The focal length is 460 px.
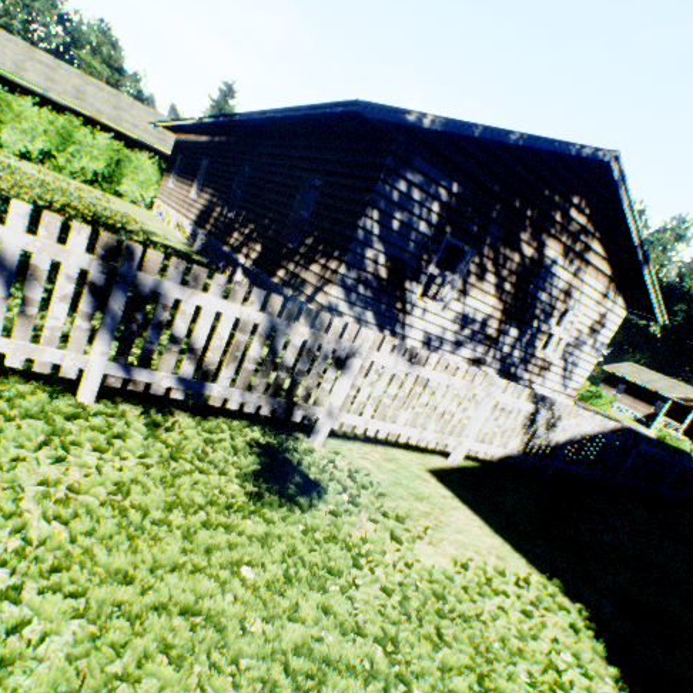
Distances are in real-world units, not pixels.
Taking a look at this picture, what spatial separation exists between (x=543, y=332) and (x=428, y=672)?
11842 mm

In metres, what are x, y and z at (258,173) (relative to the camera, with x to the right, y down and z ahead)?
(-2.64, -5.08, 13.82)

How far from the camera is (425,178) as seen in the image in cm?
933

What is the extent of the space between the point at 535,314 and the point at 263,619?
38.8 ft

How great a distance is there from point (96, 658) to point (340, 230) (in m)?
8.52

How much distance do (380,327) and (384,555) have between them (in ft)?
22.6

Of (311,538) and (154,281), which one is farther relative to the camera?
(154,281)

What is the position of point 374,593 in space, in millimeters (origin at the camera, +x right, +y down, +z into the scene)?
(190, 1737, 3083)

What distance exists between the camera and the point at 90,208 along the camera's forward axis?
627 inches

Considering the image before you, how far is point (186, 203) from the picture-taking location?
19873mm

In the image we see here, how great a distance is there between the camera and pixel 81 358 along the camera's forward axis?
363 centimetres

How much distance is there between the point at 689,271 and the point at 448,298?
75.6m

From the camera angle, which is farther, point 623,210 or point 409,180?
point 623,210

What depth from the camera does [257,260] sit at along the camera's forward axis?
40.7 feet

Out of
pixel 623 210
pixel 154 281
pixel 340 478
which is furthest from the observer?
pixel 623 210

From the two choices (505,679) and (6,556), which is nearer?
(6,556)

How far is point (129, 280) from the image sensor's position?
356cm

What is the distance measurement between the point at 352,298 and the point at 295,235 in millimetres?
10492

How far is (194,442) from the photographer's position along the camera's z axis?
389 centimetres

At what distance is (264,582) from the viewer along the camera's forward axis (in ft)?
8.95

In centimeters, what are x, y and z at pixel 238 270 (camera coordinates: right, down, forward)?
(-316, -218, 1330)

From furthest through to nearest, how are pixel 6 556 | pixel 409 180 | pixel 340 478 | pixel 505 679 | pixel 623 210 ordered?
pixel 623 210 → pixel 409 180 → pixel 340 478 → pixel 505 679 → pixel 6 556

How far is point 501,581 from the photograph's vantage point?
3.98m
